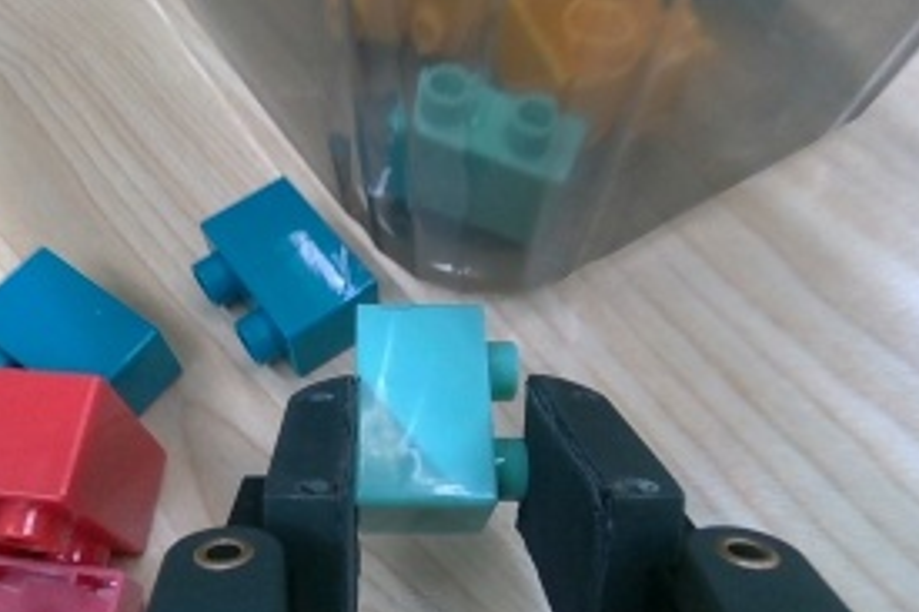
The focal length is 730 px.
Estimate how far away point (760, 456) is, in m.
0.13
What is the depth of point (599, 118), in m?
0.10
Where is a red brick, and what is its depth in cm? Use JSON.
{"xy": [11, 453], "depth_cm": 9.9}
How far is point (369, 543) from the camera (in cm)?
12.3
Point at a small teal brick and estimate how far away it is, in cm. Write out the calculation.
Location: (426, 423)
Edge pixels: (441, 306), (441, 530)
Apparent size = 530 - 306 = 224 px
True size ≈ 3.0 cm
Distance from the camera = focal length × true size / apparent size = 730 × 3.0 / 224 = 9.8 cm
